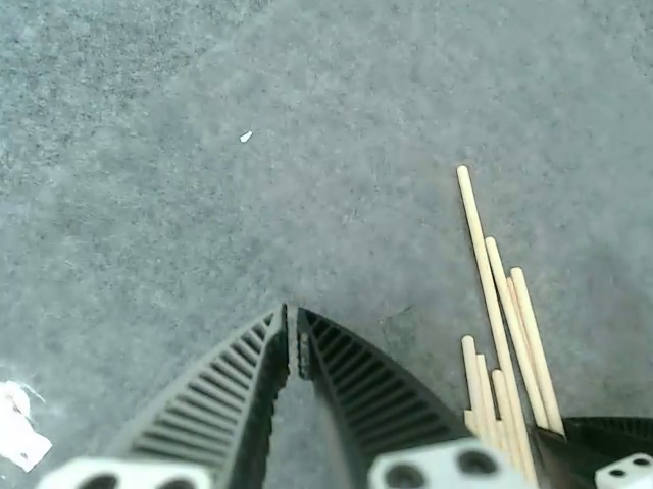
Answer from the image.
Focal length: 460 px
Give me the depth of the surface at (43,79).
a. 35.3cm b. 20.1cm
b. 20.1cm
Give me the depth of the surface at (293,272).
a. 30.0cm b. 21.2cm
b. 21.2cm
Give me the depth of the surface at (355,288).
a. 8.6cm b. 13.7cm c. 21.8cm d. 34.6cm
c. 21.8cm
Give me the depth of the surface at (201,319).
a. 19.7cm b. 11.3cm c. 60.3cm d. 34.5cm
a. 19.7cm
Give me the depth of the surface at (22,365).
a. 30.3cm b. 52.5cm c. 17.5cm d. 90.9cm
c. 17.5cm
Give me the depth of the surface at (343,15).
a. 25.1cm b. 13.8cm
a. 25.1cm
